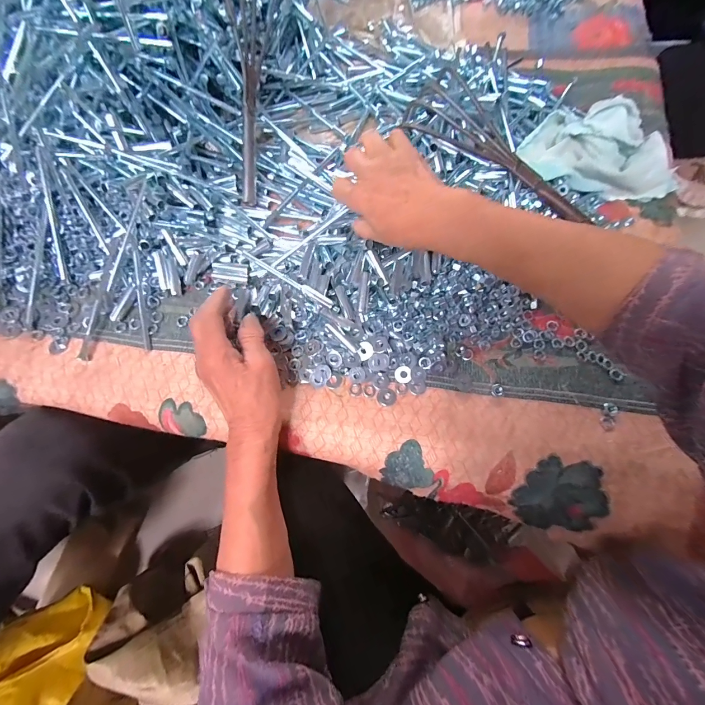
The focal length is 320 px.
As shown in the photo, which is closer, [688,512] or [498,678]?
[498,678]

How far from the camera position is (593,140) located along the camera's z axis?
15.29 inches

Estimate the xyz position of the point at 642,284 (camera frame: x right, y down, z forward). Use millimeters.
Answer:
(196, -46, 219)

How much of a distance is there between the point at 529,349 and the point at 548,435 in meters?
0.096

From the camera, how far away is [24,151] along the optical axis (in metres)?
0.373

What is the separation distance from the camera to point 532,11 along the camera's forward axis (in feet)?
1.852

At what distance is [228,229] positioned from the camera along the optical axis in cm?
39.8

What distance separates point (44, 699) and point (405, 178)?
1.013 meters

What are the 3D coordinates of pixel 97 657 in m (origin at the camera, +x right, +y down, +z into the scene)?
(-0.391, 0.467, 0.497)

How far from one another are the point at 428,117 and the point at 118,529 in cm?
94.7

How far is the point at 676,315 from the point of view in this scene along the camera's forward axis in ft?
0.698

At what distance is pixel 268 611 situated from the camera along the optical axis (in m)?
0.254

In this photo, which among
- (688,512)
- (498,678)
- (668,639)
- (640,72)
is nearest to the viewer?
(668,639)

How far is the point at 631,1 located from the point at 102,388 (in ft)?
3.261

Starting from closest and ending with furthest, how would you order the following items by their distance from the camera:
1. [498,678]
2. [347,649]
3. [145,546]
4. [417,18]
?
[498,678] → [347,649] → [417,18] → [145,546]

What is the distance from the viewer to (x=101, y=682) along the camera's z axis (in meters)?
0.484

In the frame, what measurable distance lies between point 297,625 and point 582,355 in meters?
0.390

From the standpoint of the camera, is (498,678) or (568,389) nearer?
(498,678)

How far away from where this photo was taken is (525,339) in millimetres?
375

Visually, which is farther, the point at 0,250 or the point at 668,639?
the point at 0,250

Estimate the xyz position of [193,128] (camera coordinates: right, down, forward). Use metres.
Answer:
(-0.207, -0.291, 0.424)

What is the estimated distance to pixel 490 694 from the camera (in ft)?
0.730

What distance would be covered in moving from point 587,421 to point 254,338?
35.3 centimetres
